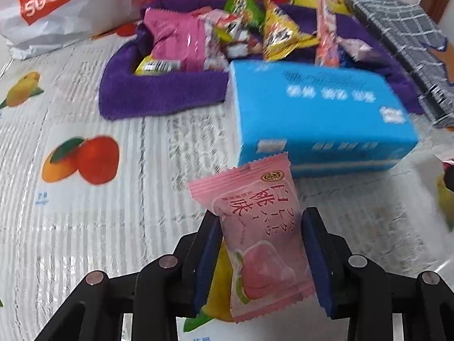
1. Suppose the pink peach-flavour snack packet at (253, 198) and the blue tissue pack swapped spots. In the image, which side of the pink peach-flavour snack packet at (253, 198) would the blue tissue pack then be on: left or right?
left
2. Which direction should the blue tissue pack be pushed, away from the camera or toward the camera, so it ends up the same distance from the lens as the pink peach-flavour snack packet at (253, 198)?
toward the camera
3. The blue tissue pack lands on which side, right or left, if the image is flipped top-to-bottom?
right
4. Sorting the blue tissue pack and the pink peach-flavour snack packet at (253, 198) by pixel row counted from the top, smallest first, which ends up first in the list: the pink peach-flavour snack packet at (253, 198) or the blue tissue pack?
the blue tissue pack
5. Someone ordered these by distance from the lens, farthest first: the pink peach-flavour snack packet at (253, 198), then the blue tissue pack. Is that wrong or correct?
wrong
6. Scrolling through this picture from its upper end, which of the pink peach-flavour snack packet at (253, 198) or the blue tissue pack do you come across first?
the blue tissue pack
